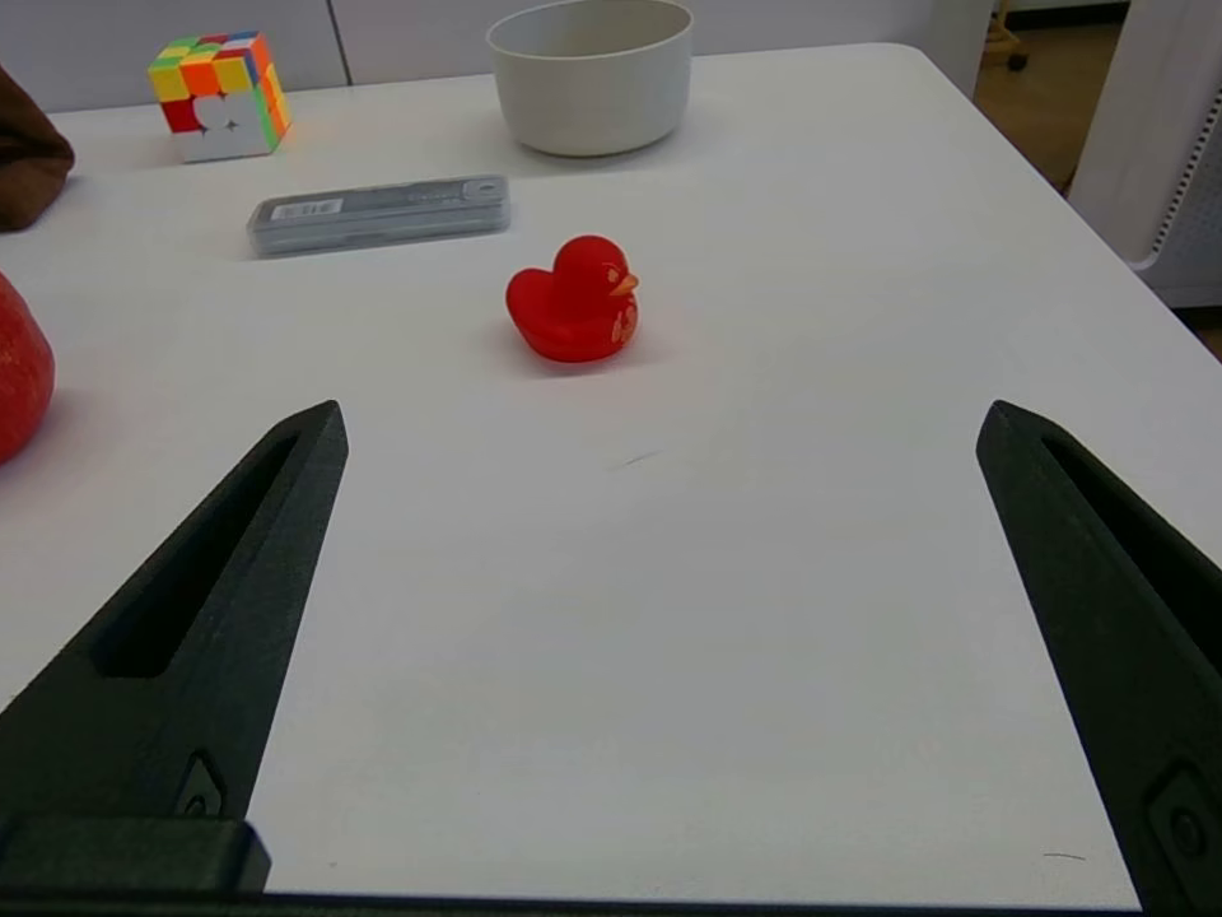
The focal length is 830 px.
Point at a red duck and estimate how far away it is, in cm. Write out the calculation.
Pixel: (573, 302)
Edge pixels: (524, 339), (631, 274)
Span in pixels = √((631 − 524)² + (339 − 274)²) = 125 px
Real span ≈ 4.6 cm
Distance from the camera = focal length × real span ÷ span in pixels = 830 × 4.6 ÷ 125 = 30.5 cm
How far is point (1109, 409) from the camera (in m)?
0.28
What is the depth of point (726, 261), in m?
0.37
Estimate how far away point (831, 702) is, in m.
0.20
